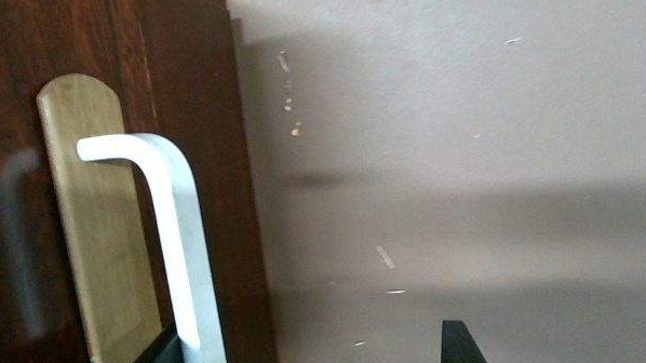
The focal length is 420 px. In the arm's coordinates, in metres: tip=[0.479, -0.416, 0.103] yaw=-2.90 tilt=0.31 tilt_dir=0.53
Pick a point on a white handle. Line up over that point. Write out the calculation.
White handle: pixel (163, 164)
Spot straight below the gripper: (380, 240)
Error right in the picture ≈ -0.033 m
Error up in the picture ≈ 0.071 m
Picture right, in the arm's axes = (cos(yaw), sin(yaw)) = (cos(-2.90), sin(-2.90)) = (-0.971, -0.239)
Picture up, in the arm's axes = (-sin(yaw), cos(yaw)) = (0.239, -0.971)
Move = error right × picture right + error up × picture up = -0.033 × (-0.971, -0.239) + 0.071 × (0.239, -0.971) = (0.049, -0.061) m
New position = tip + move = (0.479, -0.416) + (0.049, -0.061) = (0.528, -0.477) m
Distance to move = √(0.049² + (-0.061)²) = 0.078 m
Lined up to begin with (within 0.02 m)? 0.078 ≥ 0.02, so no
